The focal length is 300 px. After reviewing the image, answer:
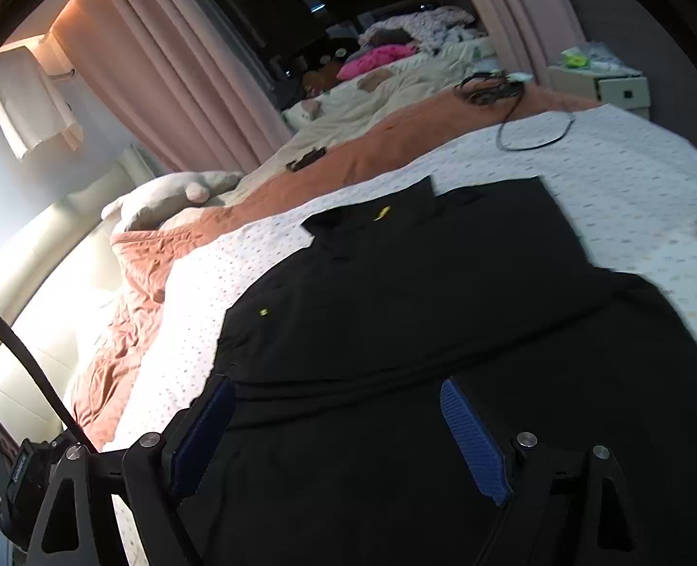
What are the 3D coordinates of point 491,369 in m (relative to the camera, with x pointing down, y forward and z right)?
(0.054, 0.171, 0.091)

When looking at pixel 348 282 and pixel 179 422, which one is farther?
pixel 348 282

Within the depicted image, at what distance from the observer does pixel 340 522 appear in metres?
0.143

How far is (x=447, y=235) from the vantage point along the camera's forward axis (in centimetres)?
26.4

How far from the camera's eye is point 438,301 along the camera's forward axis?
22.4 cm

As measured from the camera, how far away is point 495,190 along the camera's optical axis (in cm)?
27.5

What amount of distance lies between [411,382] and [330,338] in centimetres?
8.2

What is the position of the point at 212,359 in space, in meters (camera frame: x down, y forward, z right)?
(0.084, 0.304, -0.151)

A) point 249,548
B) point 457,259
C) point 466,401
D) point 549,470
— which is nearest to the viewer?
point 549,470

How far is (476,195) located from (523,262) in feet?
0.345

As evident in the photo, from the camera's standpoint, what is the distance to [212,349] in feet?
1.037

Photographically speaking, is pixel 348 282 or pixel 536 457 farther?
pixel 348 282

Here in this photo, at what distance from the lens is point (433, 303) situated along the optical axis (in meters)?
0.224

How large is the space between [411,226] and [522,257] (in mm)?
118

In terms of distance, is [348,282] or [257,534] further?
[348,282]

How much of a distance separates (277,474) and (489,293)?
20.5 centimetres

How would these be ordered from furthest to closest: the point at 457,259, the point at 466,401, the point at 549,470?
the point at 457,259 → the point at 466,401 → the point at 549,470

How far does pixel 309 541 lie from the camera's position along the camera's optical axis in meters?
0.138

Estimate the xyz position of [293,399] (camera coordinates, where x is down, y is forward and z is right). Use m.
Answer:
(0.091, 0.222, -0.043)

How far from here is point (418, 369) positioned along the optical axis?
7.70 inches

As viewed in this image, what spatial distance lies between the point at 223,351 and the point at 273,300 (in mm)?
80

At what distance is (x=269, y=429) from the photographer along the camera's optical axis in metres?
0.213

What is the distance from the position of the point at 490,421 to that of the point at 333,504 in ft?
0.451
